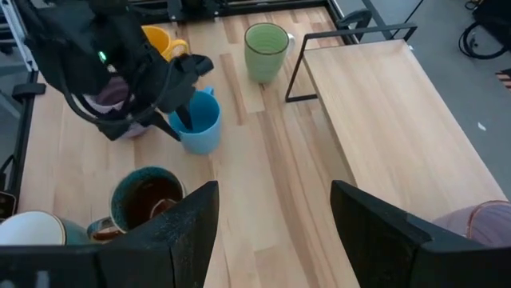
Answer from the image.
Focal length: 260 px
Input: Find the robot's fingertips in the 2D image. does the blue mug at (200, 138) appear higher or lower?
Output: higher
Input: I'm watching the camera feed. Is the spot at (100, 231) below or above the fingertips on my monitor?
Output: below
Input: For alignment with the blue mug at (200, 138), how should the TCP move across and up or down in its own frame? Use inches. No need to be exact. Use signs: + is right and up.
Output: [-4, -3]
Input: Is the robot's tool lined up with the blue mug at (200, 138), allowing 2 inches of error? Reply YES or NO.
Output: NO
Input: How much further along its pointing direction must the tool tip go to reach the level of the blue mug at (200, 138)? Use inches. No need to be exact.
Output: 13
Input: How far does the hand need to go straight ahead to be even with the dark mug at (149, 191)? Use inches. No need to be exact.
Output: 10
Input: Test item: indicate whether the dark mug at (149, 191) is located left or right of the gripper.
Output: left
